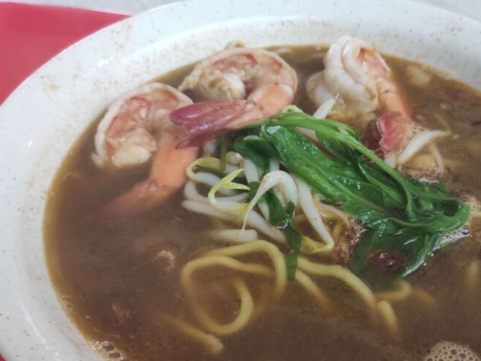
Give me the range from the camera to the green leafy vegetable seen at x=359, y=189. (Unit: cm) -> That's 23.9cm.
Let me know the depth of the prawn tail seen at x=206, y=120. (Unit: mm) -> It's 250mm away.
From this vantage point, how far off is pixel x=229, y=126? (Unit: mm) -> It's roughly 252mm from the lens.
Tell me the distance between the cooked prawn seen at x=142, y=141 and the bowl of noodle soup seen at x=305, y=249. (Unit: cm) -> It comes to 7.6cm.
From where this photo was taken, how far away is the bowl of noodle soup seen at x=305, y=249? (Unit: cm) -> It's 23.1cm away.
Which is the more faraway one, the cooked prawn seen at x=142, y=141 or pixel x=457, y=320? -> The cooked prawn seen at x=142, y=141 is the farther one.
